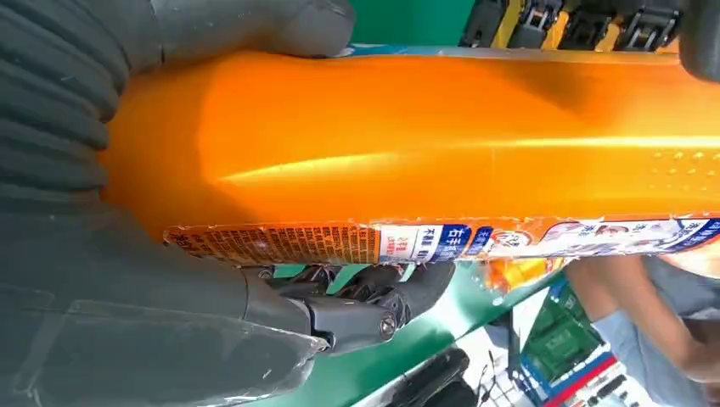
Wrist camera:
Q: Distance of the spot at pixel (458,379) relative to the spot at pixel (670,287)? (Unit: cm) Roughly is fine.
A: 45
Q: how far away is the spot at pixel (670,287) from the camera in this shot
(Unit: cm) Roughly is fine.
A: 59
Q: Estimate depth: the spot at pixel (458,379). (Unit: cm) Roughly is fine.
A: 82
Q: How far is the spot at pixel (596,292) from me, looking through this camera? (Unit: cm) Roughly is fine.
A: 69
Q: What's the front-to-back distance from the spot at pixel (677,302) to the spot at pixel (435,365), relative to the camera? (Unit: cm) Roughly is fine.
A: 17
Q: How far apart are the spot at pixel (435,365) and the spot at pixel (646,370) in real space, point to point? (Unit: cm) Roughly is fine.
A: 37
Q: Determine whether the spot at pixel (646,370) is positioned farther from the camera than the spot at pixel (441,146). Reply YES or NO.
A: YES.
